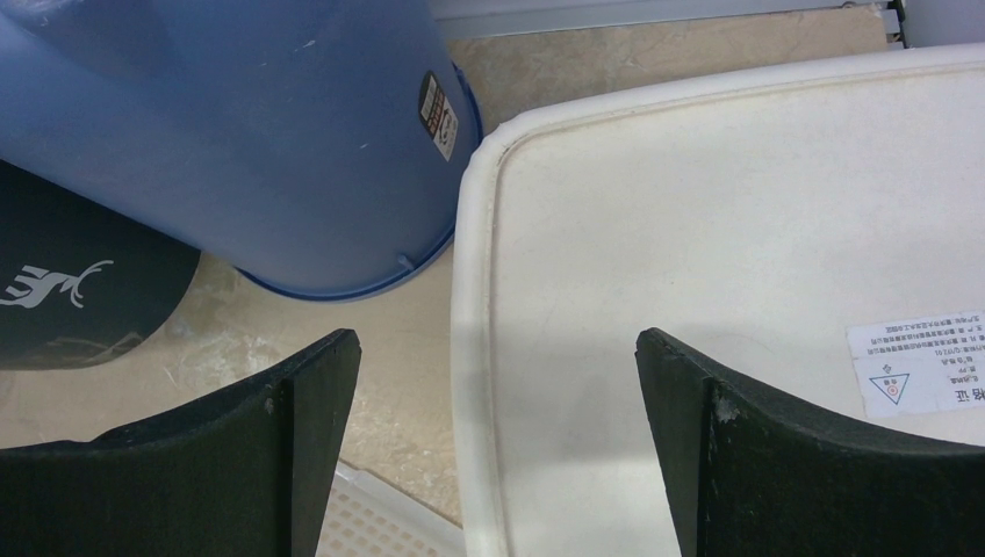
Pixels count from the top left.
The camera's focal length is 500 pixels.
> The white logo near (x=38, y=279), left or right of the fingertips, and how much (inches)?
10.7 in to the left
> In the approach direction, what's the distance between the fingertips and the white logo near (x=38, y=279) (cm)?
10.4 cm
